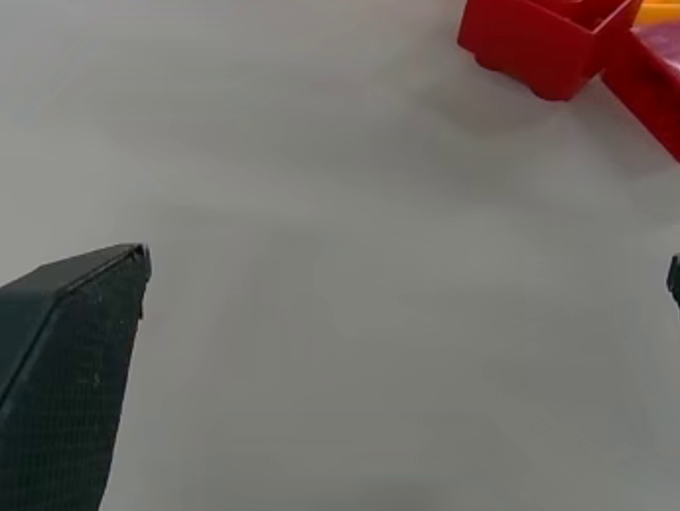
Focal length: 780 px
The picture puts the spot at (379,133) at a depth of 18.5 cm.
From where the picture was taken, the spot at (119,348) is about 9.2 cm away.
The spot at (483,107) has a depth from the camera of 19.5 cm.
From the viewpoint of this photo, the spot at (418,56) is 20.5 cm away.
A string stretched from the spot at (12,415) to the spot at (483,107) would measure 15.4 cm.
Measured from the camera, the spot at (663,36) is 18.7 cm away.
